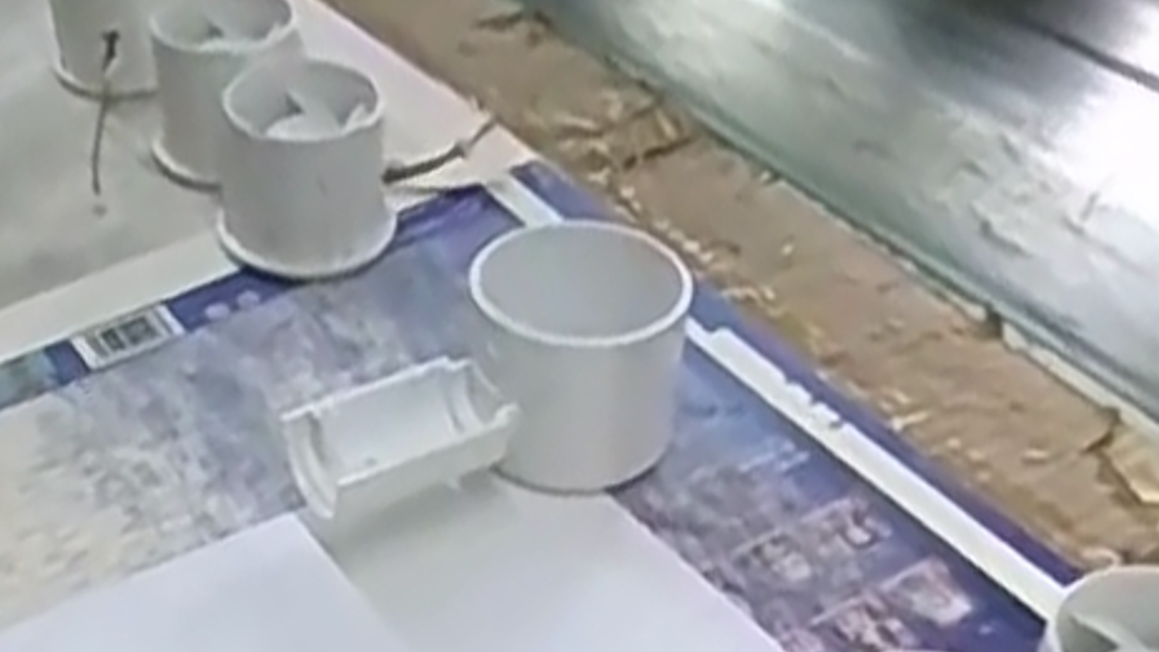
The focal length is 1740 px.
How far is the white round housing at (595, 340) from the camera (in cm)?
49.2
